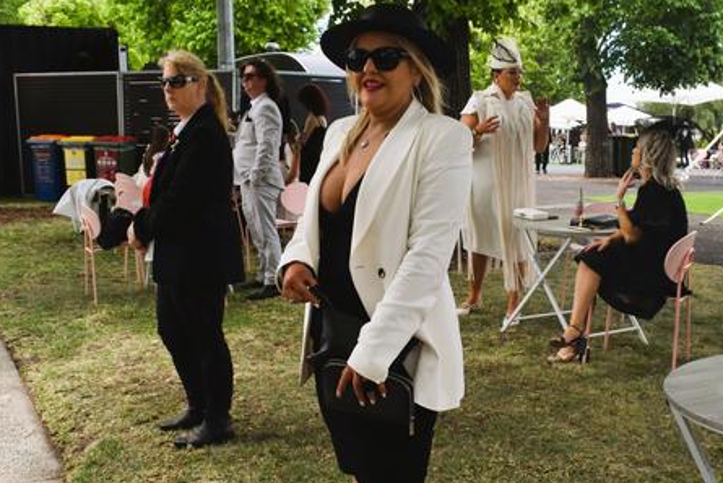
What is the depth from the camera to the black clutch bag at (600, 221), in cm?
705.9
